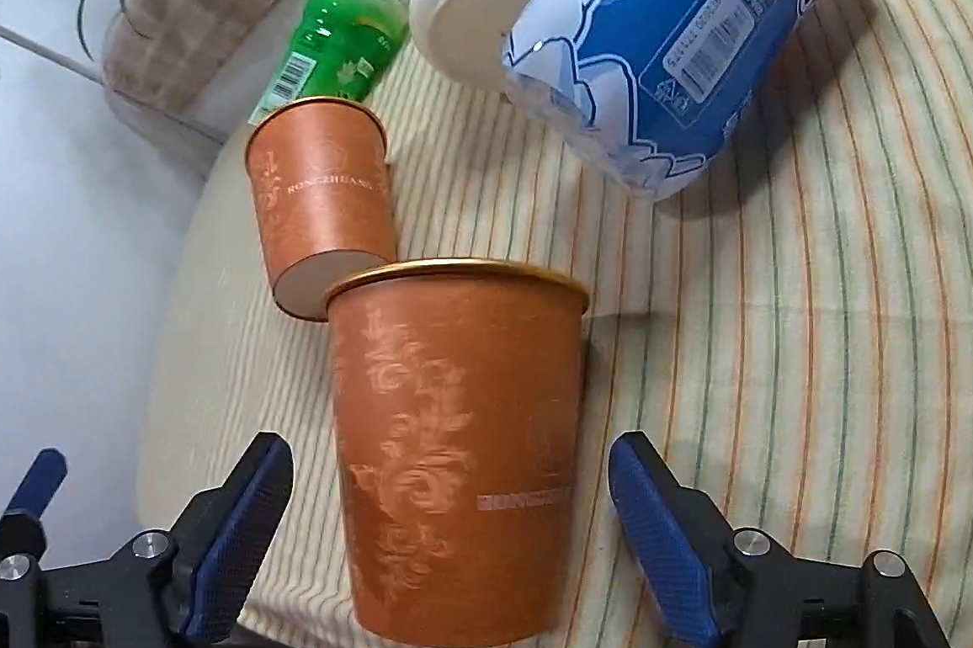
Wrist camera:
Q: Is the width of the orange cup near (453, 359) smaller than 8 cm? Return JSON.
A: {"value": true}
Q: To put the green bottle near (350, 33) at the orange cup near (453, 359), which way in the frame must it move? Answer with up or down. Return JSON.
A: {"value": "down"}
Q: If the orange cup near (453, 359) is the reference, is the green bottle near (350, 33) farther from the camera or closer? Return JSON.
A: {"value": "farther"}
